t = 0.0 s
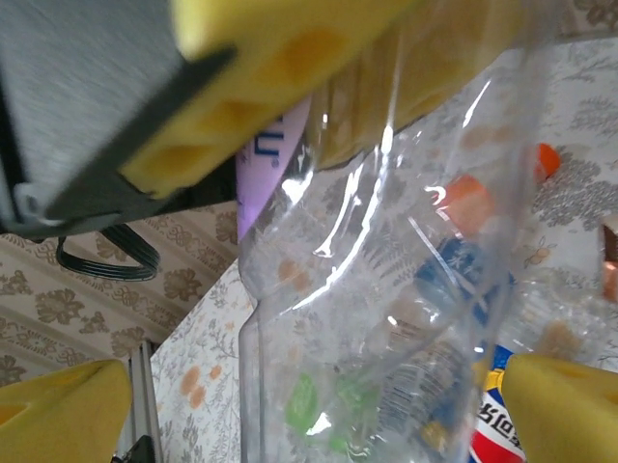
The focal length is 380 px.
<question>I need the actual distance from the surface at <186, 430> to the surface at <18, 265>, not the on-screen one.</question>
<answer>14.5 inches</answer>
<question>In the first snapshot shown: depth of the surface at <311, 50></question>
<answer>1.5 inches</answer>
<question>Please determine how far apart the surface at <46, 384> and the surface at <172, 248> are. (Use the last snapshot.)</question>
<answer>24.6 inches</answer>
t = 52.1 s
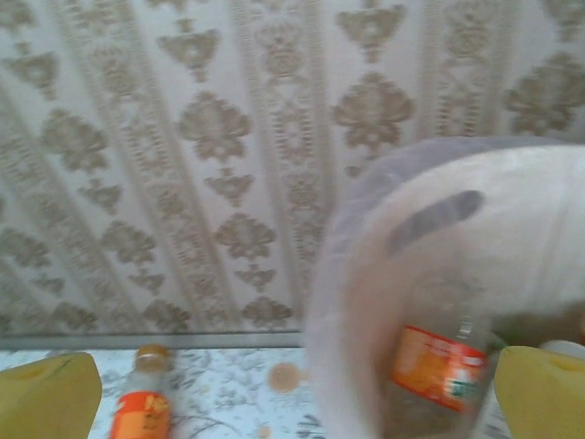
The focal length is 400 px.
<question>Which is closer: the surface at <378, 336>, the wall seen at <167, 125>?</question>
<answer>the surface at <378, 336></answer>
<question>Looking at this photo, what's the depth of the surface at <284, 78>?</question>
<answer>12.8 inches</answer>
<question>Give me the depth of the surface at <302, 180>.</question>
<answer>15.3 inches</answer>
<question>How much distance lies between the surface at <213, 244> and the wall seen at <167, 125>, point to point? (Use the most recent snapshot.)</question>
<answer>5.8 inches</answer>
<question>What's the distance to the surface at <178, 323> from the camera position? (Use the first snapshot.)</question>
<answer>28.2 inches</answer>
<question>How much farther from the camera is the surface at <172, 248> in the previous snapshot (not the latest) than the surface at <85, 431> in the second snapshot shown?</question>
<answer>22.8 inches</answer>
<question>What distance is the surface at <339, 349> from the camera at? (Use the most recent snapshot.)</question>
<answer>6.6 inches</answer>
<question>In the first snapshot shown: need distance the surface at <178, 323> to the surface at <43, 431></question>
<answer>27.5 inches</answer>
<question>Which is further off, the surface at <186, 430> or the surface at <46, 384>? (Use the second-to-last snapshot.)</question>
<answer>the surface at <186, 430></answer>
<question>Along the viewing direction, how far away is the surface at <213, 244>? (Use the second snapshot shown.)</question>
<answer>17.9 inches</answer>
